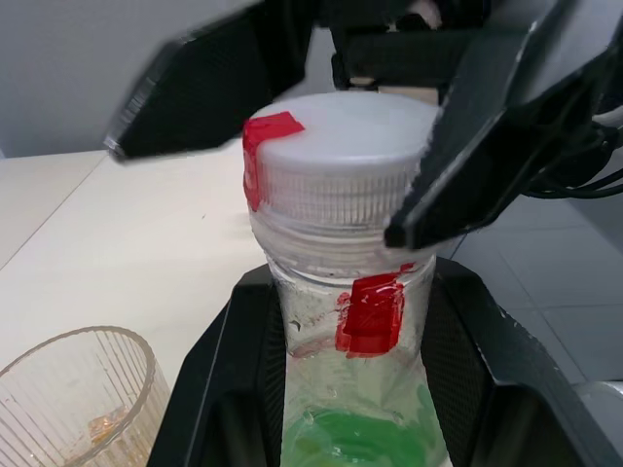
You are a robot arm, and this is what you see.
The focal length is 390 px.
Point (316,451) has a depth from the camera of 9.9 cm.
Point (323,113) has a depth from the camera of 7.1 cm.
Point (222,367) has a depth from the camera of 6.1 cm.
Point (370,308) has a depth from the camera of 6.5 cm.
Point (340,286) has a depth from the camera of 6.5 cm.
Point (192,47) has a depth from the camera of 8.2 cm.
